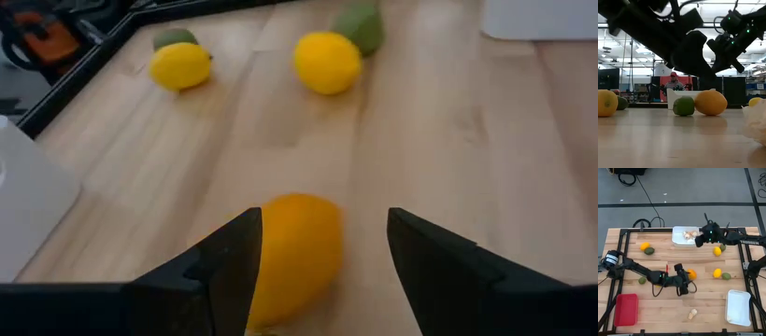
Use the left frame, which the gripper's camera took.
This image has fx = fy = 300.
The approach depth from the fingertips to the orange fruit seen at <293, 251> is about 2.6 centimeters.
To face the orange fruit seen at <293, 251> head-on, the hand should translate 1.4 centimeters left and 3.0 centimeters down.
